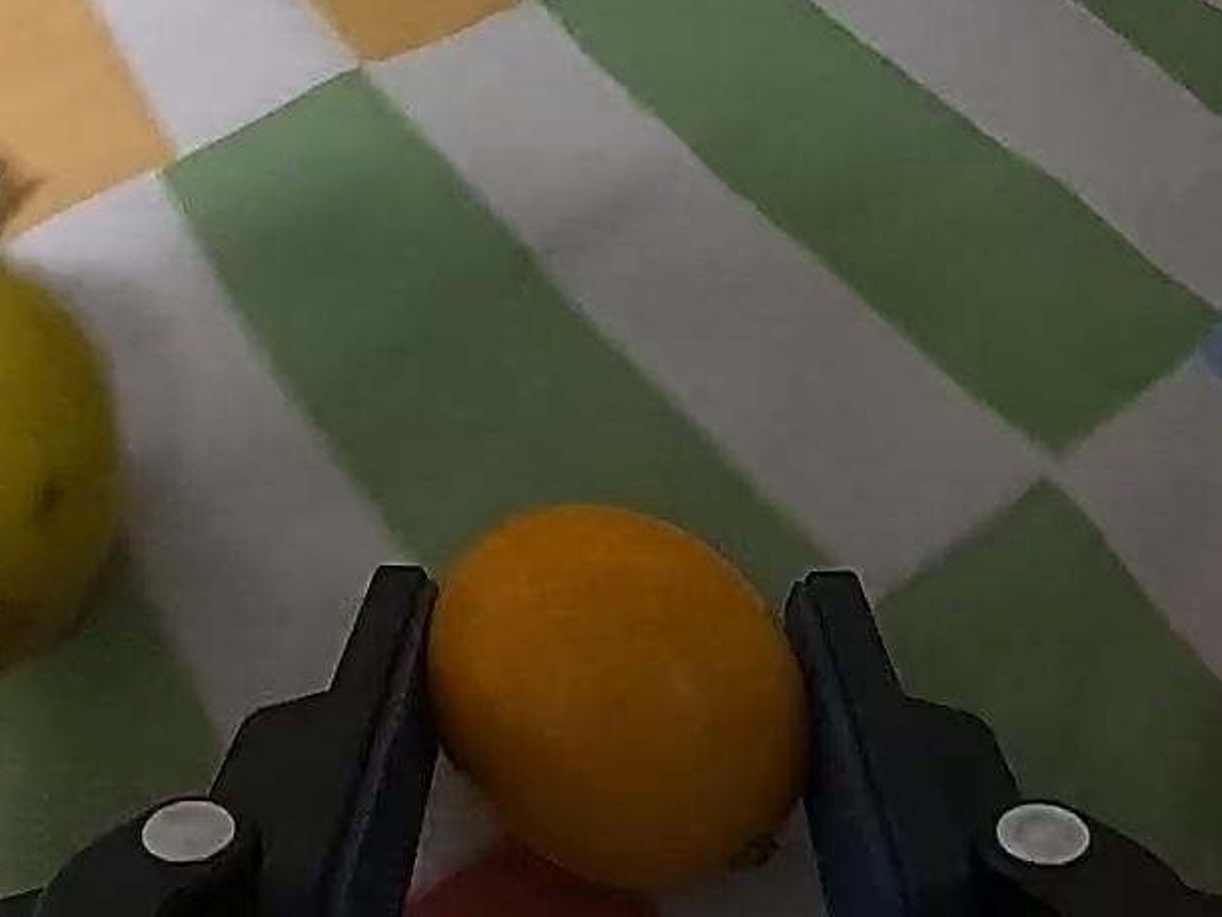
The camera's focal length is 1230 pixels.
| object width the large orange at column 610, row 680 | 1 in. |
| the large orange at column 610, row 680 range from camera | 4 in. |
